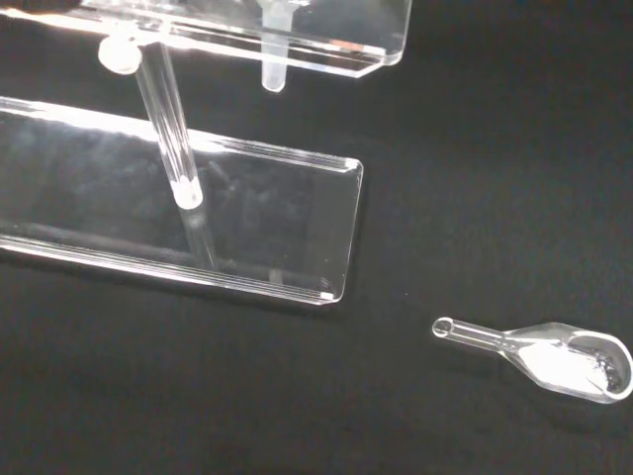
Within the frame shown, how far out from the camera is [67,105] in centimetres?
38.8

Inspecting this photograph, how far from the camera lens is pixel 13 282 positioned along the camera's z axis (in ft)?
1.097

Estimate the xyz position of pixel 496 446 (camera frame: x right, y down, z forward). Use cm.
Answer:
(9.1, 10.7, 31.3)

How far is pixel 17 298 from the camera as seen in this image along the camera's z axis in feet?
1.085

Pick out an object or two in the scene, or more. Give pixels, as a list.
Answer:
- small clear scoop (554, 353)

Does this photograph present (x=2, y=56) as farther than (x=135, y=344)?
Yes

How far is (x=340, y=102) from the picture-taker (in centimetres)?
40.3

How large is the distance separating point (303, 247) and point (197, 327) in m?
0.075

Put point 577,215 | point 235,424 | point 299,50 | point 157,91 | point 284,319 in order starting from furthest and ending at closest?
1. point 577,215
2. point 284,319
3. point 235,424
4. point 157,91
5. point 299,50

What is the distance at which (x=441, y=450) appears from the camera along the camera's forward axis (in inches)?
12.22

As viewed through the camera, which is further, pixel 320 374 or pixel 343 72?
pixel 320 374

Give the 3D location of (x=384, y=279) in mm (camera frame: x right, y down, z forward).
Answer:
(38, 24, 349)

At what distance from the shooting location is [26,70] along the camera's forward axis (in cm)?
39.7

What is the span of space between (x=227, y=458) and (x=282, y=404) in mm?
37

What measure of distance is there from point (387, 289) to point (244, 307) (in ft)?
0.268

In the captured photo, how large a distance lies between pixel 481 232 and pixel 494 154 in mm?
58

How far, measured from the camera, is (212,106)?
1.297 ft

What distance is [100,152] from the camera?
0.374m
